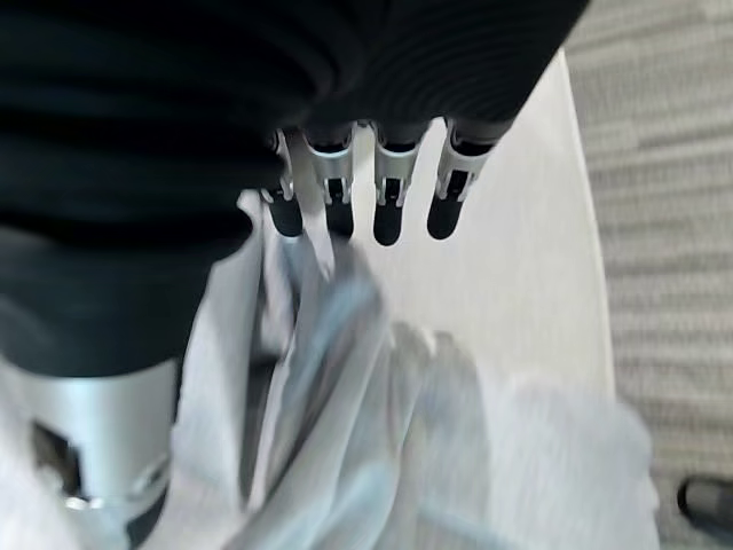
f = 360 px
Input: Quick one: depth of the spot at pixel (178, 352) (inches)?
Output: 2.7 inches
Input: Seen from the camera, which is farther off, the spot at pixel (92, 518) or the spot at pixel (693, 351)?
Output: the spot at pixel (693, 351)
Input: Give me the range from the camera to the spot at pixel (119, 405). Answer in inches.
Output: 2.5 inches
